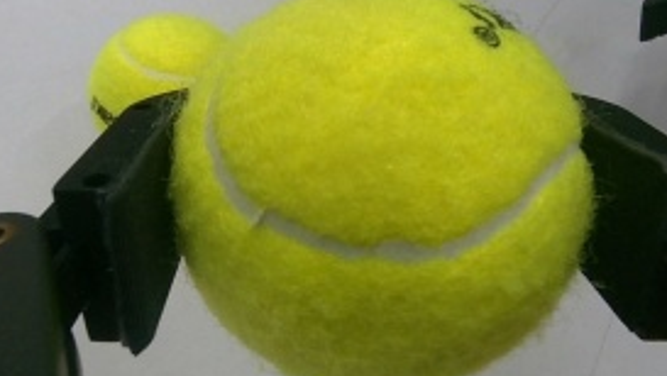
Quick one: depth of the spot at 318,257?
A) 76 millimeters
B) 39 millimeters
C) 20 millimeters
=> A) 76 millimeters
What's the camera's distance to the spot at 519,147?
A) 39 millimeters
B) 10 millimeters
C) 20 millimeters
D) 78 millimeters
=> D) 78 millimeters
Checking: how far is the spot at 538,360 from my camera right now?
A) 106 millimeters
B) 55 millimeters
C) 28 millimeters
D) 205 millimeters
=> D) 205 millimeters
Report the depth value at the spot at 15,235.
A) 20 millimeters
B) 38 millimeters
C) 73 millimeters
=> C) 73 millimeters
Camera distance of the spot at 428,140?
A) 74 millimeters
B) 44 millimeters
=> A) 74 millimeters
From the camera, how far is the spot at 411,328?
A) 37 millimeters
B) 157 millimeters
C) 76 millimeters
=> C) 76 millimeters
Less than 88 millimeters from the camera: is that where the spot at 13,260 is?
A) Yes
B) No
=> A) Yes
